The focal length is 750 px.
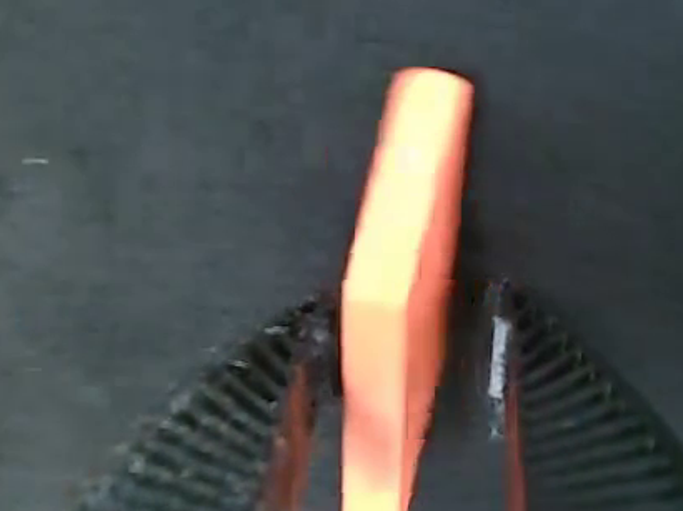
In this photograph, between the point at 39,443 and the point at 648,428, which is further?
the point at 39,443

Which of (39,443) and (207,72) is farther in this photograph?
(39,443)

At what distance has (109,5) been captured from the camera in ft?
0.35

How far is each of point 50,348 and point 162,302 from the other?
0.072 feet

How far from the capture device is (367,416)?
10.9cm

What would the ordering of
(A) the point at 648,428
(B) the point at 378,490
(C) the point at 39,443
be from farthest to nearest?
(C) the point at 39,443 → (B) the point at 378,490 → (A) the point at 648,428

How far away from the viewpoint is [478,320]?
121 millimetres

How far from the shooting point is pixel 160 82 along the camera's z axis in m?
0.11

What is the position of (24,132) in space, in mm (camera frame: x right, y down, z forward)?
(-47, -19, 117)

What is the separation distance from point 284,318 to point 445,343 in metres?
0.03

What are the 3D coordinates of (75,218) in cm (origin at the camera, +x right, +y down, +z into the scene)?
(-4.1, -0.6, 12.2)

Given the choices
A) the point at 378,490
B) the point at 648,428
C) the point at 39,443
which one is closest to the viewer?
the point at 648,428

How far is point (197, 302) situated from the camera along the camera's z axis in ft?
0.42

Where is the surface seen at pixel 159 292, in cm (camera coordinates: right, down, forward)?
(-3.0, 0.6, 12.7)

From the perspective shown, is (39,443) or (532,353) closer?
(532,353)

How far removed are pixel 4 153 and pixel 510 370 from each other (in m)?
0.08

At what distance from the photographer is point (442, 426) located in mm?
133

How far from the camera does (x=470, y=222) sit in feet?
0.38

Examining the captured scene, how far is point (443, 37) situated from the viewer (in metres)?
0.10

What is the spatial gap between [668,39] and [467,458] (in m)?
0.08

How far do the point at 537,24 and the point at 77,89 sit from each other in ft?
0.22

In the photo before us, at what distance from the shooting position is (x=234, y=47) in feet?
0.36

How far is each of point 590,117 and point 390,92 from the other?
29mm
